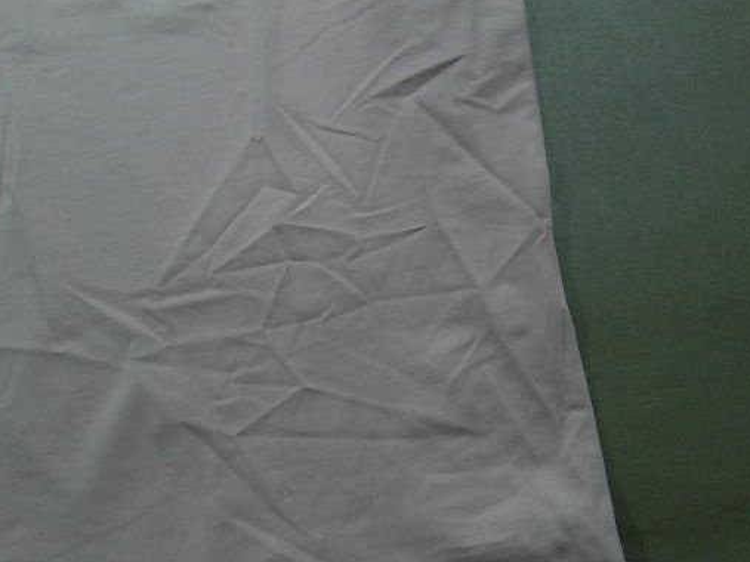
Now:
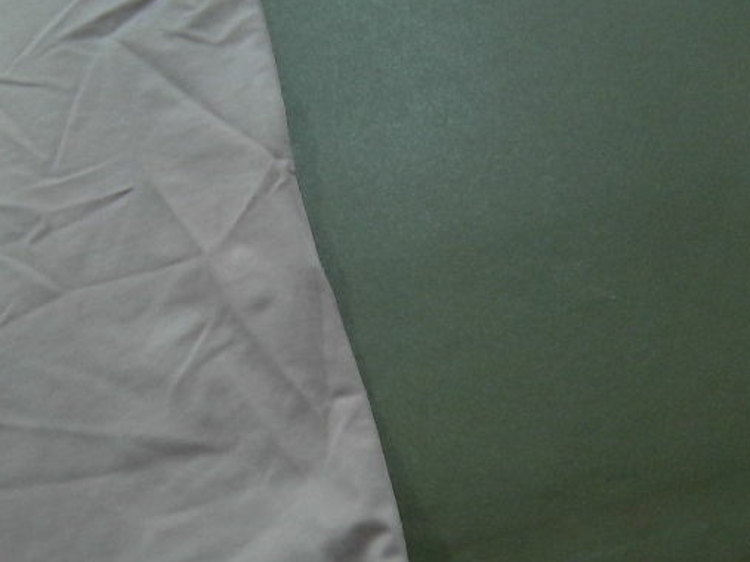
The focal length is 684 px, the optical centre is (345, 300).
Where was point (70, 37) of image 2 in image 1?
[379, 96]
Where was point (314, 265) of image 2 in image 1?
[563, 307]
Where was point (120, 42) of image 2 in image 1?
[418, 103]
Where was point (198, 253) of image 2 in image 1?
[473, 285]
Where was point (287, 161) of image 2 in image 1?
[548, 220]
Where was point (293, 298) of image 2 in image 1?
[543, 328]
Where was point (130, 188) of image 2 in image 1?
[422, 226]
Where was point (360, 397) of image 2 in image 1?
[588, 412]
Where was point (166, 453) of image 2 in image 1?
[440, 430]
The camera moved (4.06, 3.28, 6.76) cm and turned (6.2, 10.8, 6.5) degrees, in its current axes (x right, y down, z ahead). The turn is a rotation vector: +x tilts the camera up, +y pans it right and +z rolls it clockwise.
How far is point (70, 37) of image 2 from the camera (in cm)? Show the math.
Same point in image 1: (379, 96)
Lens distortion: small
Corrected for the turn = (379, 96) rotated by (-6.2, -10.8, -6.5) degrees = (231, 177)
Parallax in x = 231 - 70 = 161 px
Pixels from centre = 231 - 345 = -114 px
Depth = (focal length × move right - pixels from centre × move ahead) / parallax = (684 × 4.06 - (-114) × 6.76) / 161 = (2777.04 - (-770.64)) / 161 = 3547.68 / 161 = 22.0 cm
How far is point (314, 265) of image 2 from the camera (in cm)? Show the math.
Same point in image 1: (563, 307)
Lens distortion: small
Corrected for the turn = (563, 307) rotated by (-6.2, -10.8, -6.5) degrees = (432, 363)
Parallax in x = 432 - 314 = 118 px
Pixels from centre = 432 - 345 = 87 px
Depth = (focal length × move right - pixels from centre × move ahead) / parallax = (684 × 4.06 - 87 × 6.76) / 118 = (2777.04 - 588.12) / 118 = 2188.92 / 118 = 18.6 cm
